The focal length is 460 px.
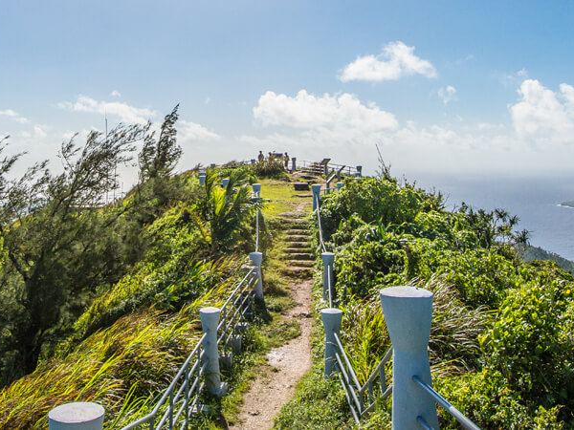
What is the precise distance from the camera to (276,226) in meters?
14.7

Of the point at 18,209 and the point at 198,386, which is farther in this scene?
the point at 18,209

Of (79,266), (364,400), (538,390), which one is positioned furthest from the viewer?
(79,266)

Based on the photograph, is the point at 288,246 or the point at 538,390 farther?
the point at 288,246

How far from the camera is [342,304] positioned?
25.0 feet

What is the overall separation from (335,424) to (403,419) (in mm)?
2464

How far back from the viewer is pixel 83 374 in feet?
17.1

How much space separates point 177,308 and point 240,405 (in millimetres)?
3151

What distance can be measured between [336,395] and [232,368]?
1.94 meters

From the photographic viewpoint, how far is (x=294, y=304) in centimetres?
963

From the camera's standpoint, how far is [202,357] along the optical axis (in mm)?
5777

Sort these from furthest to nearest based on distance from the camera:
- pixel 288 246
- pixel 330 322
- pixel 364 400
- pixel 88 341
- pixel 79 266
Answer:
pixel 288 246 > pixel 79 266 > pixel 88 341 > pixel 330 322 > pixel 364 400

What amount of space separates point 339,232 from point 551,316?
8.00 m

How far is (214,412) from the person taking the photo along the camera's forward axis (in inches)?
211

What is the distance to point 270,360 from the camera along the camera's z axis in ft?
23.2

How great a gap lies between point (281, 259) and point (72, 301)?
17.6ft

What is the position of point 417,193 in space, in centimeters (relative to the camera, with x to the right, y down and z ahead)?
(449, -74, 1577)

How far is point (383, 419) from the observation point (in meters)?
3.75

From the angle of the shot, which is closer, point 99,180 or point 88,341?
point 88,341

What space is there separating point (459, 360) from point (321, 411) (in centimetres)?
162

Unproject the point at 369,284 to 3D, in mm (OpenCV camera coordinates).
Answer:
(1441, 1210, 7974)

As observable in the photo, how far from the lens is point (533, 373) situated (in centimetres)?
387

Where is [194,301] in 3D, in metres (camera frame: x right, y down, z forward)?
(-1.61, 1.51, 7.90)
